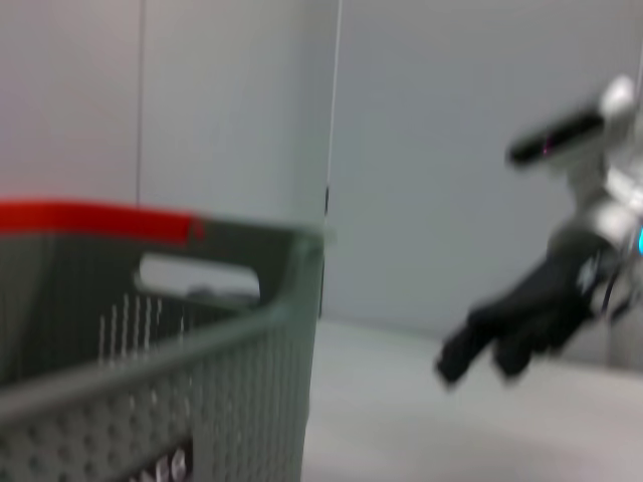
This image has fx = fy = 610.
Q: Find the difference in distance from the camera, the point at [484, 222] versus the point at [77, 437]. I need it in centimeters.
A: 63.7
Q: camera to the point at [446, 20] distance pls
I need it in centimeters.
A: 83.0
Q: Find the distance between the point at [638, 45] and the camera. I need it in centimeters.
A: 74.7
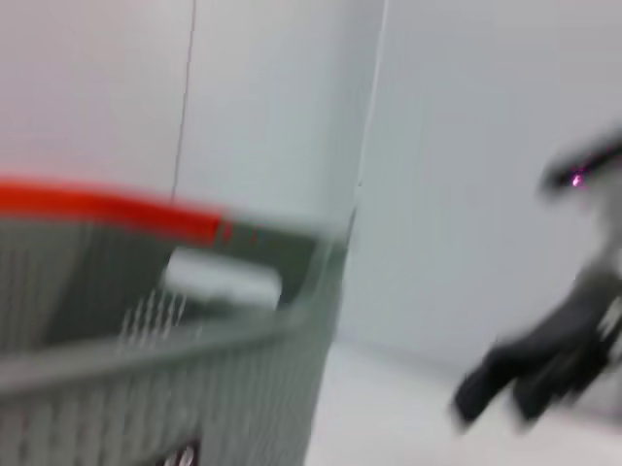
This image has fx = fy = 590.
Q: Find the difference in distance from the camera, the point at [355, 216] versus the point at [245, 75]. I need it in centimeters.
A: 28.1
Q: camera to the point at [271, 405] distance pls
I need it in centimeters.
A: 31.0
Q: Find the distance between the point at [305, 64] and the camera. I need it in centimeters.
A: 73.7
